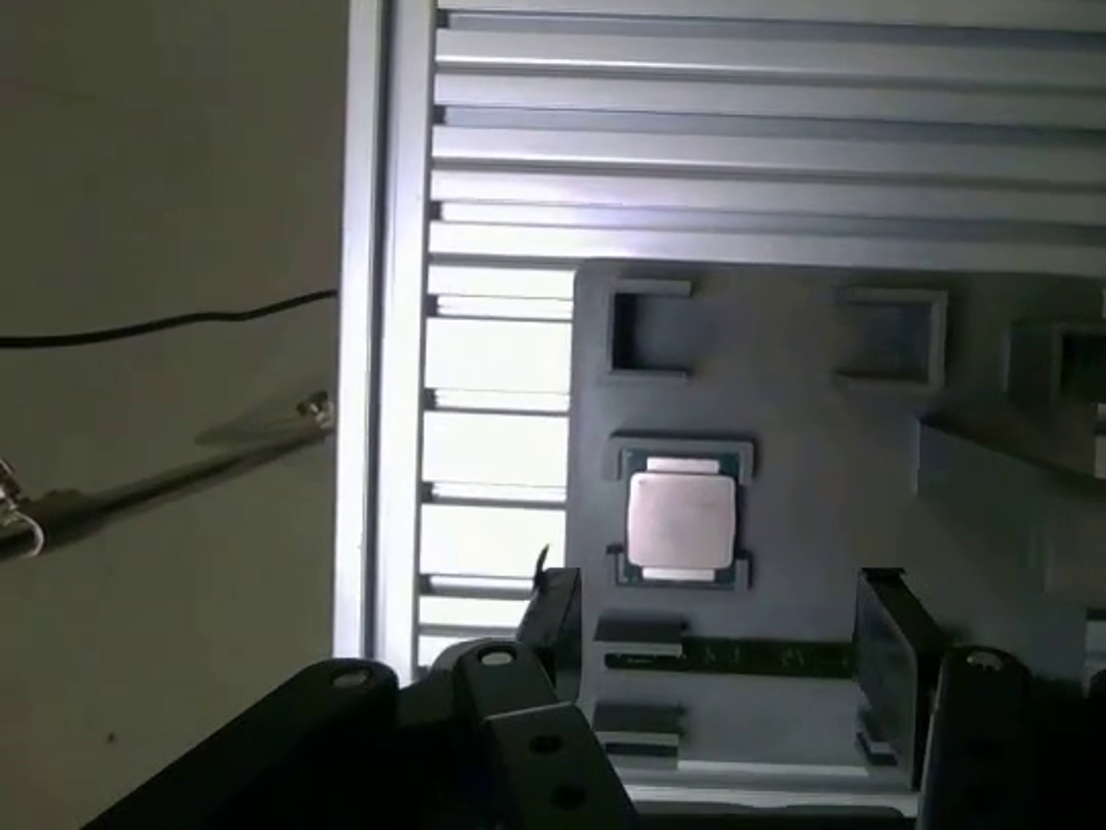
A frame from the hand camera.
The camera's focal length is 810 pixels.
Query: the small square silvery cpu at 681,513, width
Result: around 4cm
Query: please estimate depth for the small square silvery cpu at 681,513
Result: around 32cm
